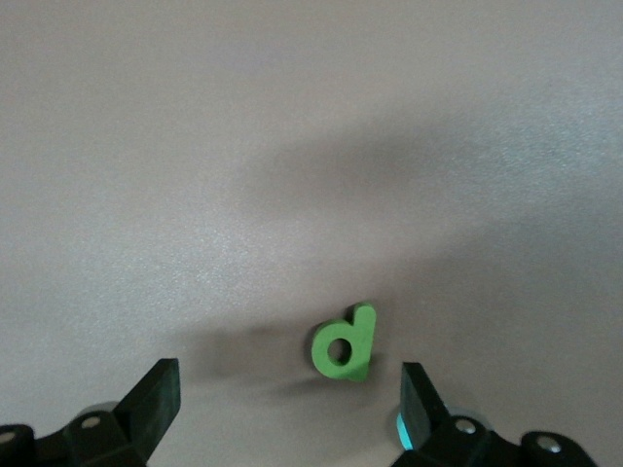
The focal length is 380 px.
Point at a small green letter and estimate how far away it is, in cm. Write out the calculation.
Location: (357, 333)
Edge pixels: (315, 336), (372, 344)
Apparent span = √((372 − 315)² + (344 − 336)²) = 58 px
Physical span ≈ 2.4 cm
Depth = focal length × physical span ÷ apparent span = 380 × 2.4 ÷ 58 = 15.7 cm
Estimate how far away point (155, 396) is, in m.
0.128
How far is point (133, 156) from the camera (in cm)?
16.3
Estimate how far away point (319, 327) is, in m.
0.161
